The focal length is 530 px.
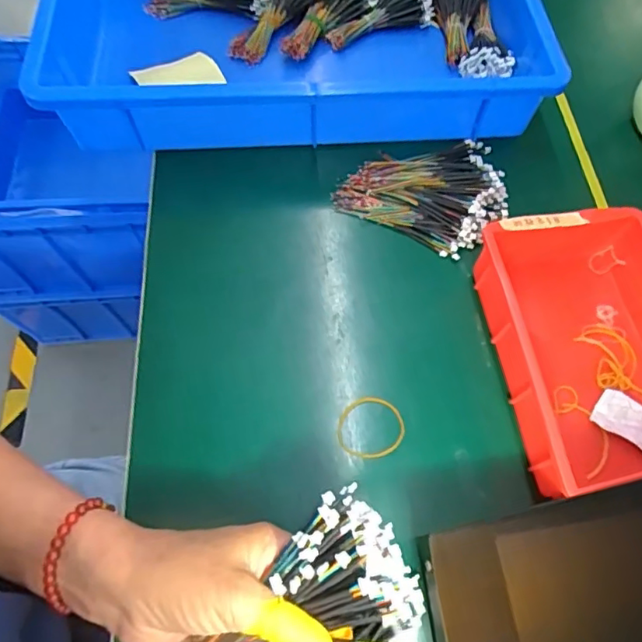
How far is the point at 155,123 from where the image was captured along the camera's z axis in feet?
1.424

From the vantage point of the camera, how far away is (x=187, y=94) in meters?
0.406

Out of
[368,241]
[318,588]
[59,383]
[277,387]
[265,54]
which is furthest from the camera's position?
[59,383]

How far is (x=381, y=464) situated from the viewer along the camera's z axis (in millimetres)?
369

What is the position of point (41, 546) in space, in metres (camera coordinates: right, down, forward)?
(-0.146, 0.118, 0.305)

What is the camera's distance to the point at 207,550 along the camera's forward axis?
0.284 meters

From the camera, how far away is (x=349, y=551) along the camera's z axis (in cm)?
28.9

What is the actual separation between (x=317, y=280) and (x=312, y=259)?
0.76 inches

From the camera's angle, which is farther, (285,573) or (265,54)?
(265,54)

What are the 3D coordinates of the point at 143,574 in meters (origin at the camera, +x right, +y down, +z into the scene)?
(-0.084, 0.121, 0.273)

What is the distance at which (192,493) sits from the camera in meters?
0.365

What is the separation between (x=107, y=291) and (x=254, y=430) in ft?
2.430

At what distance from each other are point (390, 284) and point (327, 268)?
0.054 meters

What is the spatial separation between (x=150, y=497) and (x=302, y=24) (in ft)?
1.491

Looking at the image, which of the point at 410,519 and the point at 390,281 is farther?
the point at 390,281

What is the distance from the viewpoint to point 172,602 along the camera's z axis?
26.7cm

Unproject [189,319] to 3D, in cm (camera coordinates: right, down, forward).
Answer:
(-10.0, -0.2, 41.8)

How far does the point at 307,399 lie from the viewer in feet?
1.273

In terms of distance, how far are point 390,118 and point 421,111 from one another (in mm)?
28

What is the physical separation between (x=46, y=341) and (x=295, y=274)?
0.956 meters

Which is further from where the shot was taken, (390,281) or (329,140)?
(329,140)

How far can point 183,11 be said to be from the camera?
0.552 meters

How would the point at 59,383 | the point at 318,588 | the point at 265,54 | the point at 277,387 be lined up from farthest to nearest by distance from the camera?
the point at 59,383, the point at 265,54, the point at 277,387, the point at 318,588
